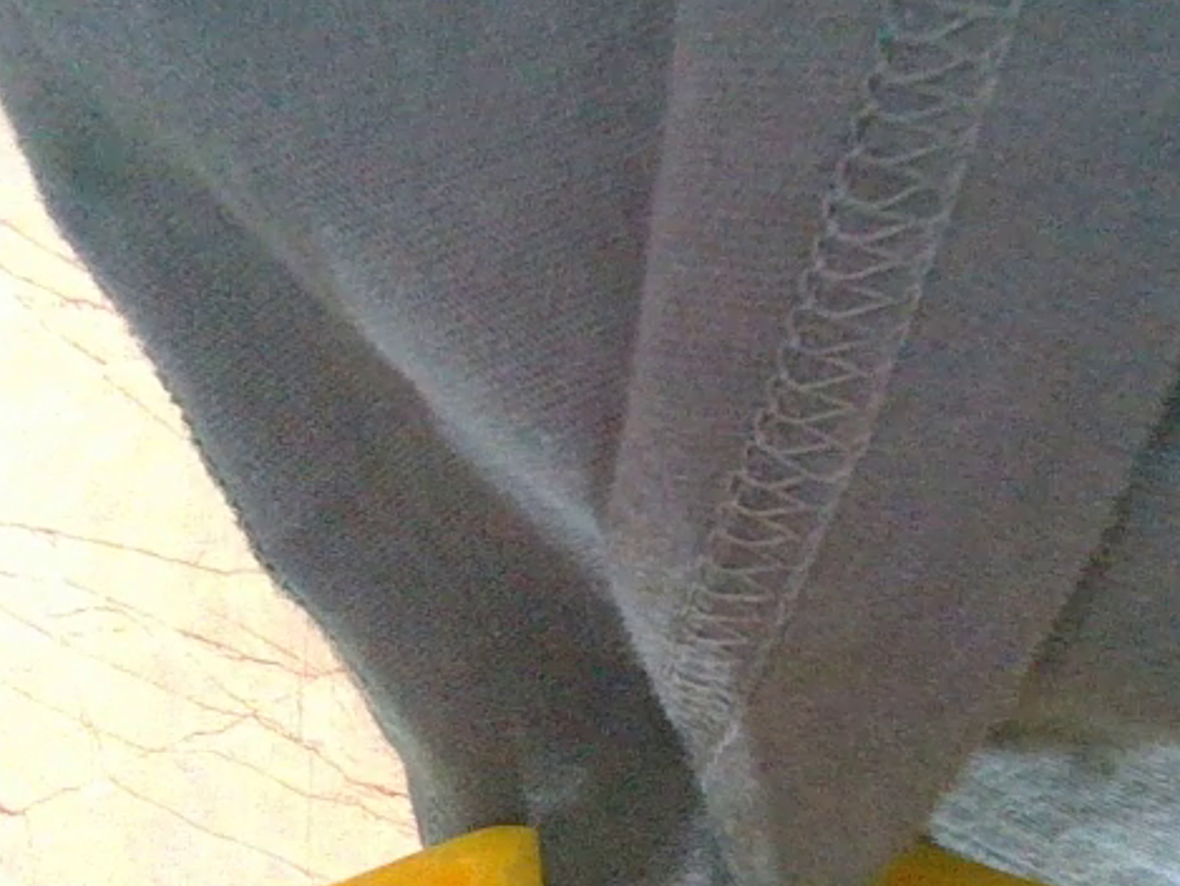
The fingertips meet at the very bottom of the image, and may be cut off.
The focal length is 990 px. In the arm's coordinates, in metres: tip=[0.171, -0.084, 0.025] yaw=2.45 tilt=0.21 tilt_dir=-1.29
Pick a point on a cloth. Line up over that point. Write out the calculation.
Cloth: at (773, 351)
Spot straight below the gripper: (677, 849)
Gap right in the image: about 0.009 m
Gap up in the image: about 0.050 m
Image right, in the arm's axes = (cos(yaw), sin(yaw)) = (cos(2.45), sin(2.45)) = (-0.770, 0.638)
Image up, in the arm's axes = (-sin(yaw), cos(yaw)) = (-0.638, -0.770)
Move = gap right * image right + gap up * image up = 0.009 * (-0.770, 0.638) + 0.050 * (-0.638, -0.770) = (-0.039, -0.033) m
Target = tip + move = (0.171, -0.084) + (-0.039, -0.033) = (0.132, -0.117) m
Length of the move = sqrt((-0.039)^2 + (-0.033)^2) = 0.051 m
Lined up before the move (within 0.02 m)? 0.051 >= 0.02, so no
